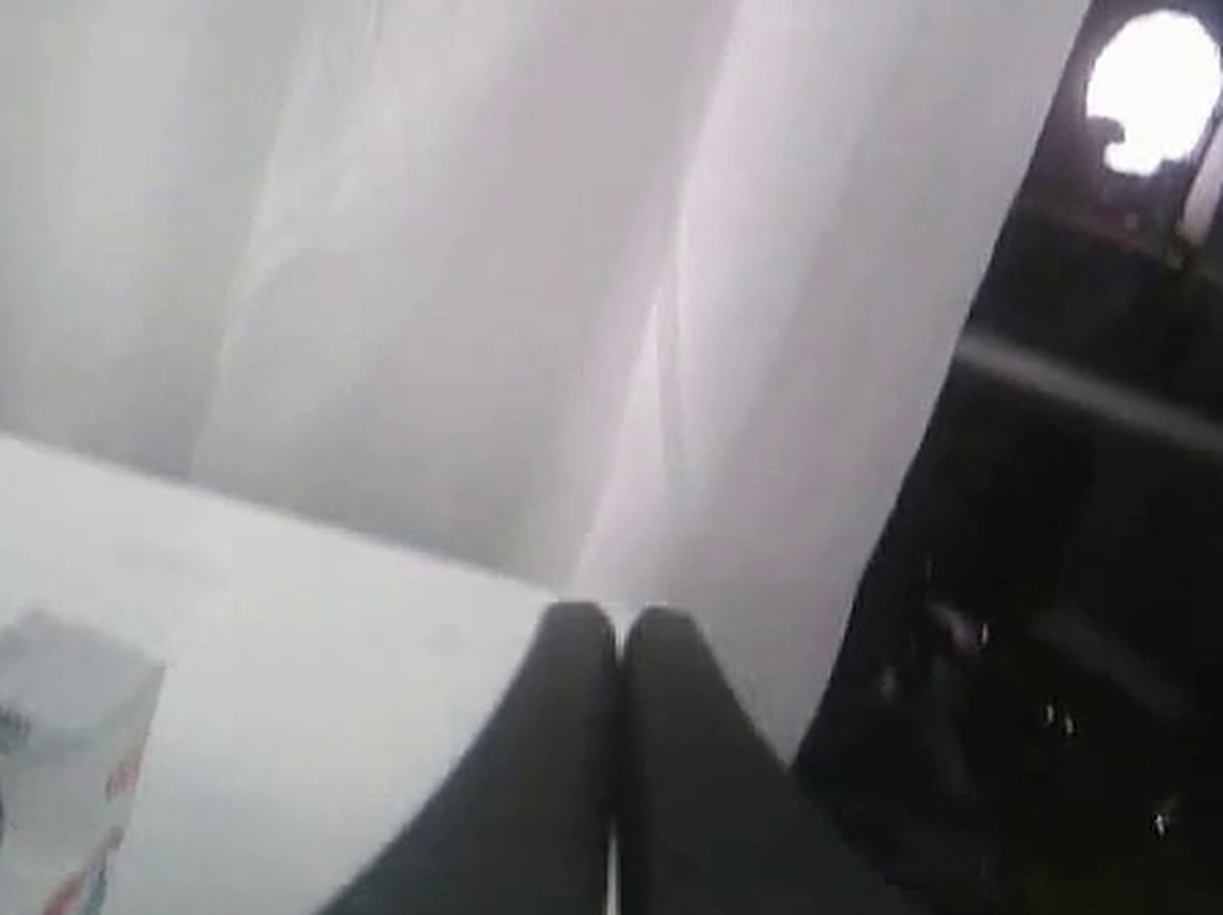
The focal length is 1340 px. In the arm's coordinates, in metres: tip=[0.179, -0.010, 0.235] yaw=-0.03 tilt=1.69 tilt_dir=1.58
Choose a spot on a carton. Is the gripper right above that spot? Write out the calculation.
Carton: pixel (6, 829)
Spot straight below the gripper: below the image
Gap right in the image ~ -0.105 m
Gap up in the image ~ 0.199 m
Image right, in the arm's axes = (cos(yaw), sin(yaw)) = (cos(-0.03), sin(-0.03)) = (1.000, -0.030)
Image up, in the arm's axes = (-sin(yaw), cos(yaw)) = (0.030, 1.000)
Move = gap right * image right + gap up * image up = -0.105 * (1.000, -0.030) + 0.199 * (0.030, 1.000) = (-0.099, 0.202) m
Goal = tip + move = (0.179, -0.010) + (-0.099, 0.202) = (0.080, 0.192) m
Distance to move = sqrt((-0.099)**2 + 0.202**2) = 0.225 m
Lined up (within 0.02 m)? 0.225 >= 0.02, so no
